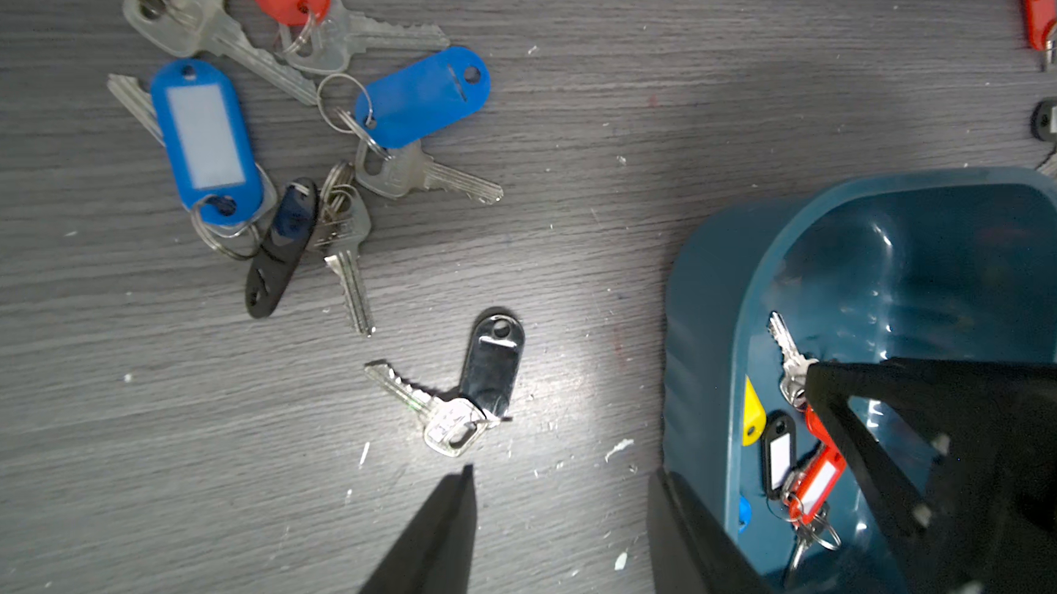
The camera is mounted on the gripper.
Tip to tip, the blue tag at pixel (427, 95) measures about 43mm.
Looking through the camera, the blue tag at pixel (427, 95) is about 145mm away.
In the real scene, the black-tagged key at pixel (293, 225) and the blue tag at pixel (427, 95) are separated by 61mm, point to point.
